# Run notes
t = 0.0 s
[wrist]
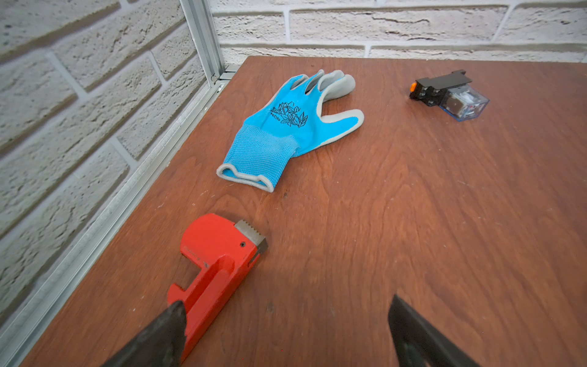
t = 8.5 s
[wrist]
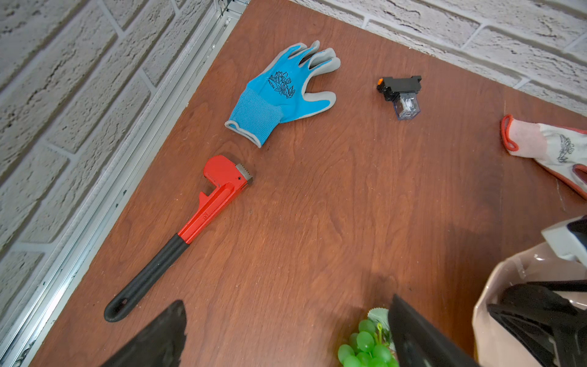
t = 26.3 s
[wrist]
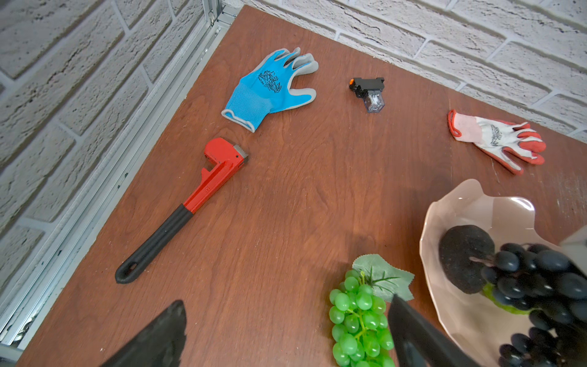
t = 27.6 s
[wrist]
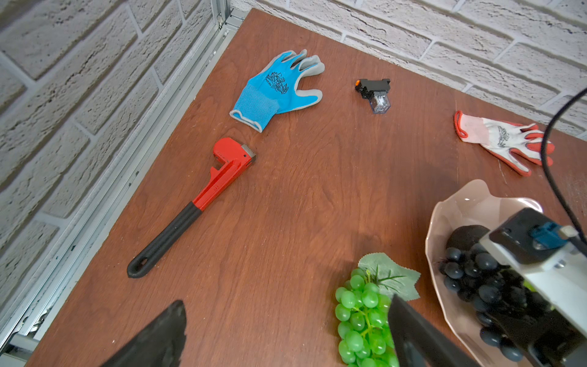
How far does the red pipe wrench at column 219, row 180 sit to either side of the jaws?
4.2 inches to the left
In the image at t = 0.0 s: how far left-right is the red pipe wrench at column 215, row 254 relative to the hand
2.1 inches to the left
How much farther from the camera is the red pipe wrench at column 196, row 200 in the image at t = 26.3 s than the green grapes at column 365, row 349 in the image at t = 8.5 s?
2.6 inches
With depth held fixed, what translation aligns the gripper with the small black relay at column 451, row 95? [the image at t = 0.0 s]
7.9 inches to the right / 2.7 inches up
